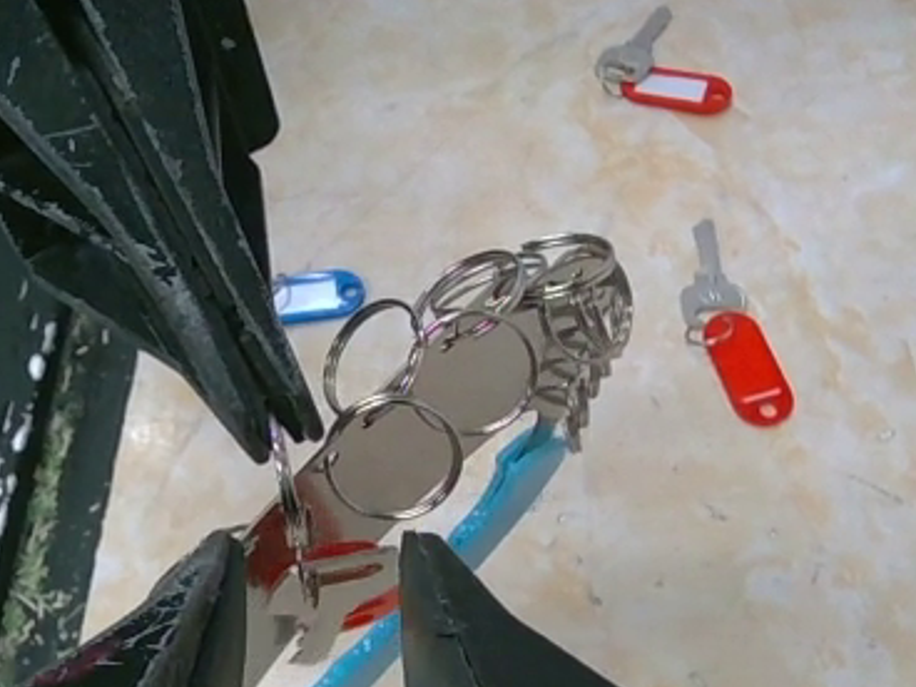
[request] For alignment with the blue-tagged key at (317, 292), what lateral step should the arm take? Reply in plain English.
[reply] Estimate: 1.0 centimetres to the left.
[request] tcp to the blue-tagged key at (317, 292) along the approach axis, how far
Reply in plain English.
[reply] 22.2 centimetres forward.
